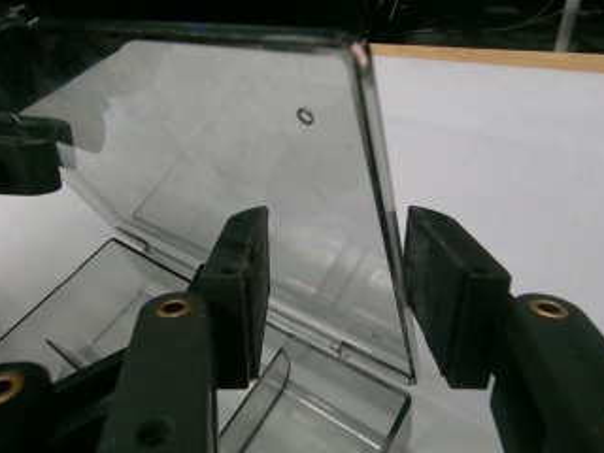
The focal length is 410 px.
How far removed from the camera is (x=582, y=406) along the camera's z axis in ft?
0.155

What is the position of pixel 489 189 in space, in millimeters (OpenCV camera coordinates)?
(116, -23, 252)

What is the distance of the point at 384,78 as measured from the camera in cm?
36.9

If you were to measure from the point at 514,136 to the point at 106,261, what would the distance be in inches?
10.69

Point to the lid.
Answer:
(214, 142)

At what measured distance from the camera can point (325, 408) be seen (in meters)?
0.186

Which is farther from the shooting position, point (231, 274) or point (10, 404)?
point (231, 274)

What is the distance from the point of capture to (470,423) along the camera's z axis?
169 millimetres

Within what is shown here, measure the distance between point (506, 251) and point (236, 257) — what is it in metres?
0.187

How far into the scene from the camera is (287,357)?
190mm

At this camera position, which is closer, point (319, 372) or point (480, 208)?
point (319, 372)

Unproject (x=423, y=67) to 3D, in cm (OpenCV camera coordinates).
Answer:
(10.9, -14.3, 36.7)

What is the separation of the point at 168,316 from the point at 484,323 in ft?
0.175

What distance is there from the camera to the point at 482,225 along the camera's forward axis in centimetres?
23.5

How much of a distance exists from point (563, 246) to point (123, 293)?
0.819ft

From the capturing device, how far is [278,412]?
0.622 ft

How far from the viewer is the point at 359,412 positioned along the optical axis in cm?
18.1

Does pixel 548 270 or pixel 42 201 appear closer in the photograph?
pixel 548 270
